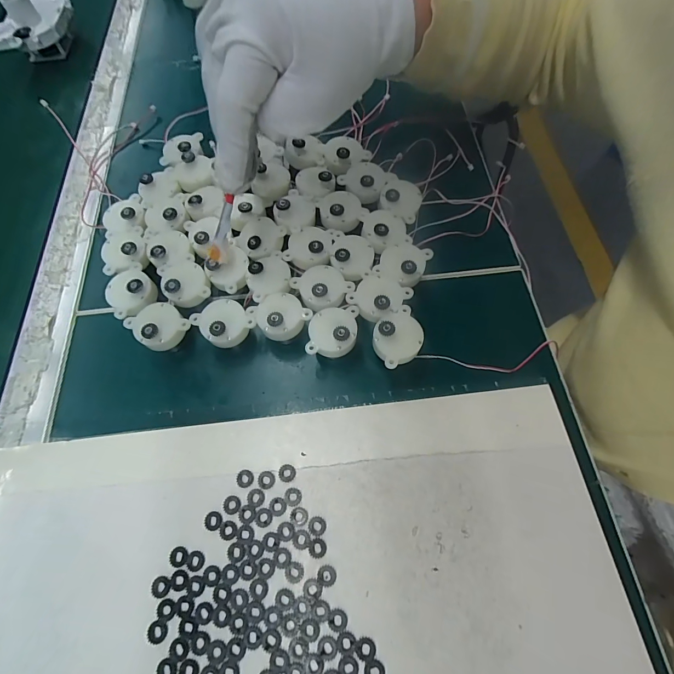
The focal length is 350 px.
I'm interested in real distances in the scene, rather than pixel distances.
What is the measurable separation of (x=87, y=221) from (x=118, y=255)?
71 millimetres

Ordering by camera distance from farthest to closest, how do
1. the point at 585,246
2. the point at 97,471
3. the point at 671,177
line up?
the point at 585,246 → the point at 97,471 → the point at 671,177

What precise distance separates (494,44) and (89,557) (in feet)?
1.374

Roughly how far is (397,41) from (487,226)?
14.7 cm

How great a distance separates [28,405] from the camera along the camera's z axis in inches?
9.62

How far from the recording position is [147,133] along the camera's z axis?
14.39 inches

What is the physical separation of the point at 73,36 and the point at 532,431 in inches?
25.44

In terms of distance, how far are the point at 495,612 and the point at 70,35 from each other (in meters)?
0.693

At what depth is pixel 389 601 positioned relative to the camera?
0.192m

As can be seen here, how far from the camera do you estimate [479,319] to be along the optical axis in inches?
10.59

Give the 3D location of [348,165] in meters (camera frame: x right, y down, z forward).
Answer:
(0.009, -0.140, 0.295)

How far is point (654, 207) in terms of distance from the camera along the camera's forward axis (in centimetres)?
20.0

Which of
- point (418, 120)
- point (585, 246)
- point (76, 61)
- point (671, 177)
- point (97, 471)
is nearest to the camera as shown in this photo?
point (671, 177)

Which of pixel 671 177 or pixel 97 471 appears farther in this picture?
pixel 97 471

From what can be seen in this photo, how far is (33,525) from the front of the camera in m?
0.210

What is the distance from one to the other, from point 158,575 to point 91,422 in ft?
0.363

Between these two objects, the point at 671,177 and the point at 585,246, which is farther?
the point at 585,246

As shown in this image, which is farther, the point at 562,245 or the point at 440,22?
the point at 562,245

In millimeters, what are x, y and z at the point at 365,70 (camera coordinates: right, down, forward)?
(16, -146, 200)

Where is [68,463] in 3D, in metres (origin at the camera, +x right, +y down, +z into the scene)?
(-0.175, 0.083, 0.227)

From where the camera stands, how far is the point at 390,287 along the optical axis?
0.250 meters

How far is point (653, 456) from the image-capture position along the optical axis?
19.7 cm

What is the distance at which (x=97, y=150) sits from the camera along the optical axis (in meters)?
0.350
